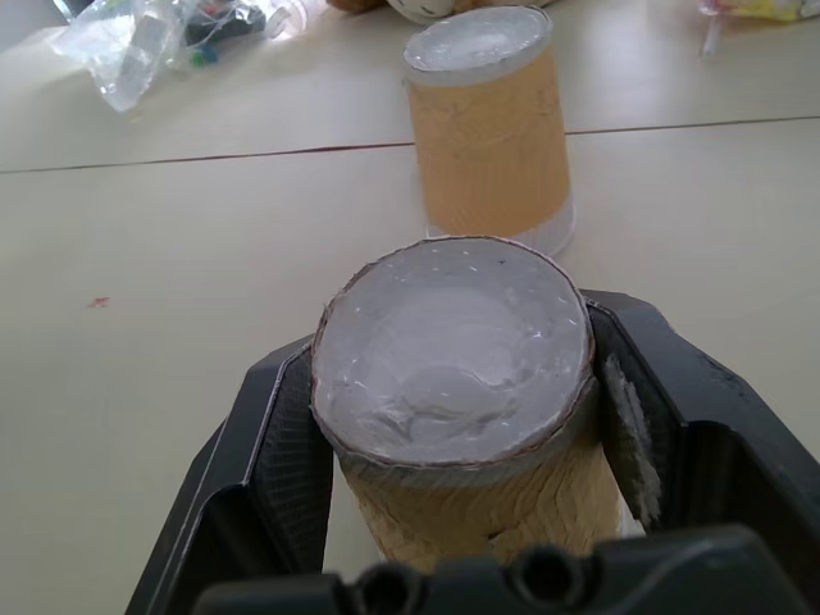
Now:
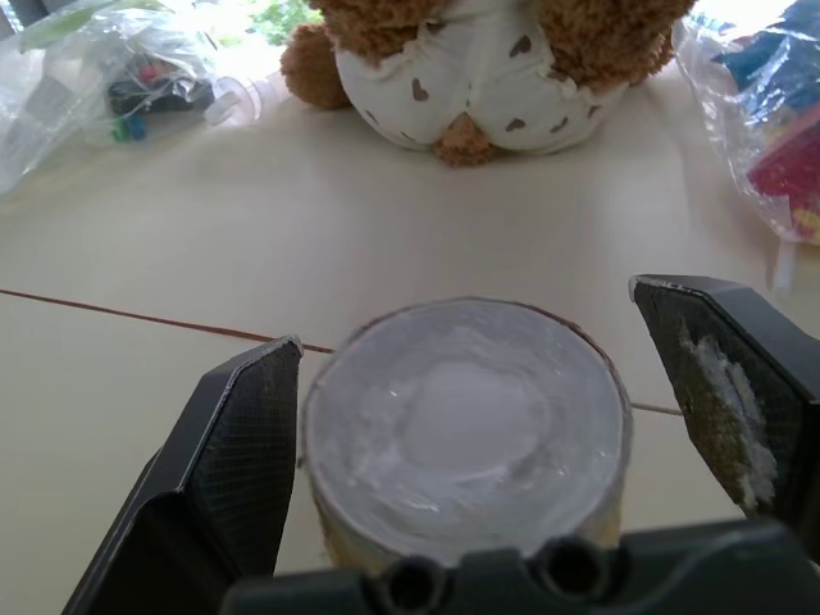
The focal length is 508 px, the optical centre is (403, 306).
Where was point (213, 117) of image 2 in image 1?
[271, 29]
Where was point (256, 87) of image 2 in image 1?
[301, 1]
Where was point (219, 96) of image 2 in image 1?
[272, 14]
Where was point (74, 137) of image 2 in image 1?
[169, 65]
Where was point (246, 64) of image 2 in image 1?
out of view
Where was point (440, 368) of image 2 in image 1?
[449, 34]
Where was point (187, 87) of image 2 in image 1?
[245, 13]
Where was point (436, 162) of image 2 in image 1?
hidden
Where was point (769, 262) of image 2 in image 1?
[704, 42]
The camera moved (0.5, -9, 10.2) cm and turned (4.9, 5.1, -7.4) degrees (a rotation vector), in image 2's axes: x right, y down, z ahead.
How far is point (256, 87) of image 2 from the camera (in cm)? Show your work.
Match in image 1: (301, 1)
Lens distortion: small
With the camera's turn undone = (301, 1) rotated by (-4.9, -5.1, 7.4) degrees = (296, 40)
Shift in y = 40 - 87 = -47 px
Pixels from centre = 40 - 306 = -266 px
Depth = (focal length * move down - pixels from centre * move ahead) / shift = (508 * (-9) - (-266) * 10.2) / (-47) = (-4572 - (-2713.2)) / (-47) = -1858.8 / (-47) = 39.5 cm
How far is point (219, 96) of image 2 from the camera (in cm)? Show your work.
Match in image 1: (272, 14)
Lens distortion: small
With the camera's turn undone = (272, 14) rotated by (-4.9, -5.1, 7.4) degrees = (265, 46)
Shift in y = 46 - 96 = -50 px
Pixels from centre = 46 - 306 = -260 px
Depth = (focal length * move down - pixels from centre * move ahead) / shift = (508 * (-9) - (-260) * 10.2) / (-50) = (-4572 - (-2652)) / (-50) = -1920 / (-50) = 38.4 cm
